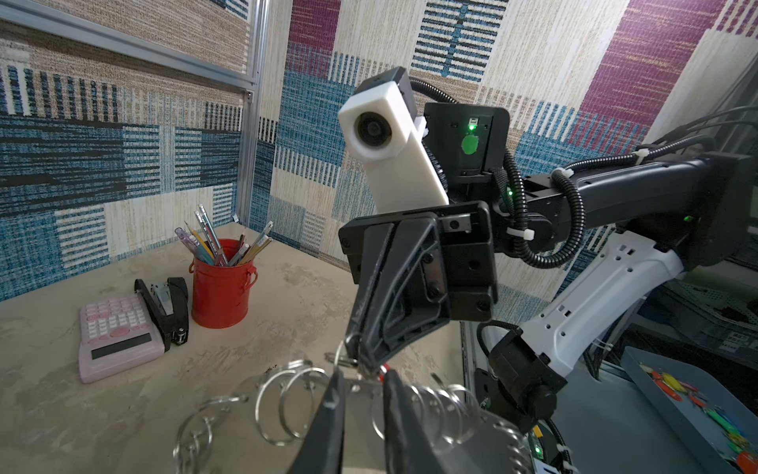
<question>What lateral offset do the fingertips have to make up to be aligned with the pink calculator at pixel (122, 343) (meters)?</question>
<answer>0.332 left</answer>
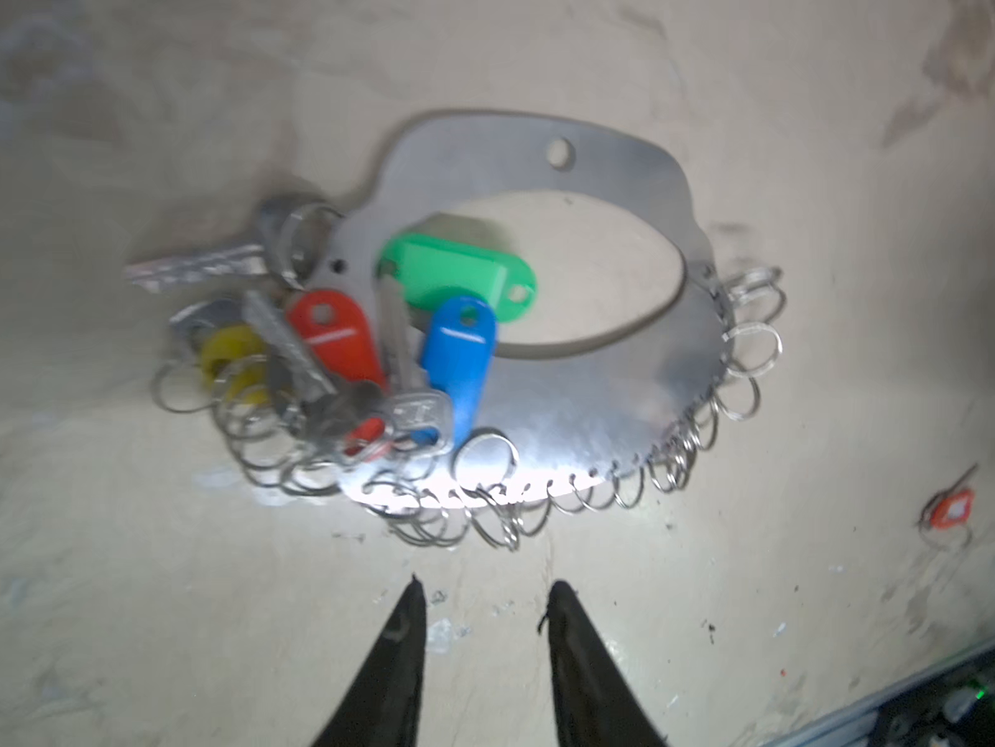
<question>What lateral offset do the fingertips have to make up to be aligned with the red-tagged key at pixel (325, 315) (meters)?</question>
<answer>0.044 left</answer>
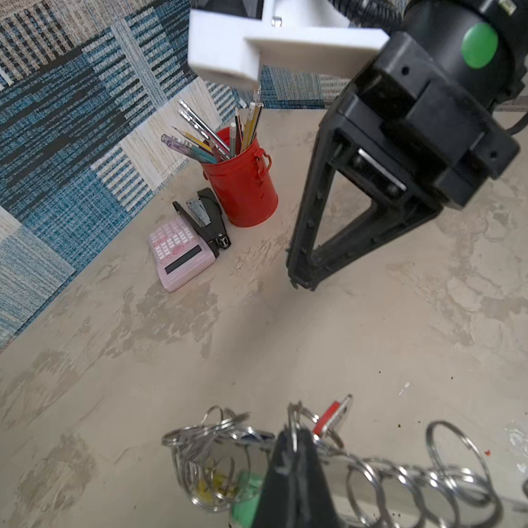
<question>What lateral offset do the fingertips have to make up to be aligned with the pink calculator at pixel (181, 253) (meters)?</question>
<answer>0.167 left</answer>
